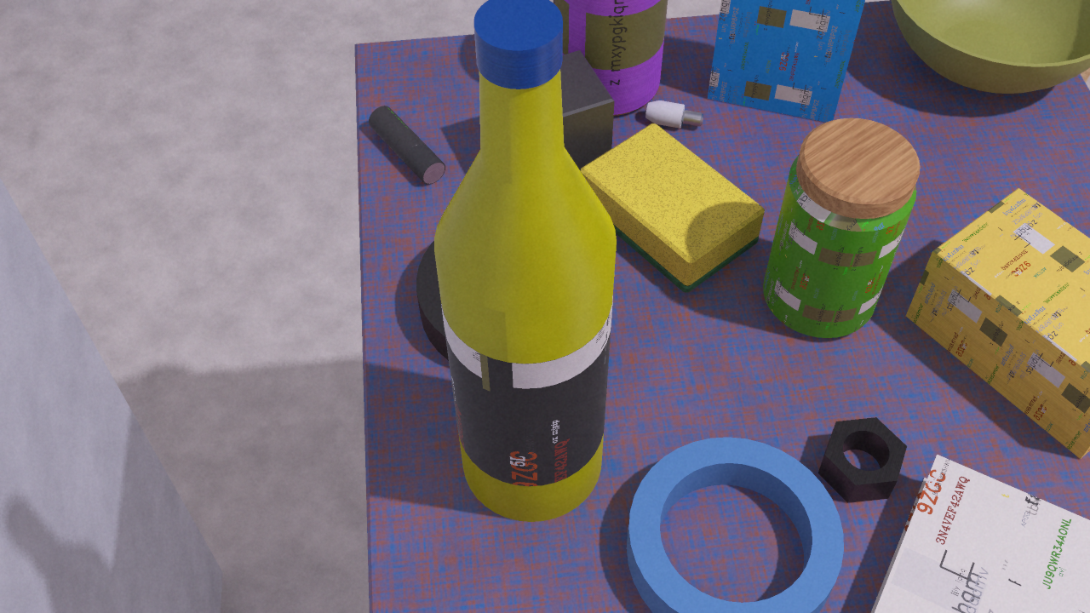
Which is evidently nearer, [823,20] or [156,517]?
[823,20]

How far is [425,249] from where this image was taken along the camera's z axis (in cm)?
71.9

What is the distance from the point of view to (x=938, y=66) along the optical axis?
769 millimetres

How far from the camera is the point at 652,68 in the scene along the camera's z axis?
76.6cm

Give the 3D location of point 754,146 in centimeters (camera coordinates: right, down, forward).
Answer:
(14.0, -10.7, 77.0)

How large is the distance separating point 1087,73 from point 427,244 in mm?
1726

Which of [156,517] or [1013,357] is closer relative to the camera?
[1013,357]

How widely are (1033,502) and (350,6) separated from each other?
1.868 metres

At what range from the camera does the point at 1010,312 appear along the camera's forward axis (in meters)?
0.612

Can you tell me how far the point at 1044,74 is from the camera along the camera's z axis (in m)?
0.737

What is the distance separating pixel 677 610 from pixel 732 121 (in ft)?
1.186

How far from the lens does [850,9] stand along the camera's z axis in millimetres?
706

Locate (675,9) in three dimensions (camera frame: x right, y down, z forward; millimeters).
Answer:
(249, -565, 2200)

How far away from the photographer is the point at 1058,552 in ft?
1.862

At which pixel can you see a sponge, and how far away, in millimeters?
(674, 207), 696 millimeters

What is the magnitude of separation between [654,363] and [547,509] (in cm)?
11.7

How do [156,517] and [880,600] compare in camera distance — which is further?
[156,517]

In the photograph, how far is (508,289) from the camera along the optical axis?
0.454 m
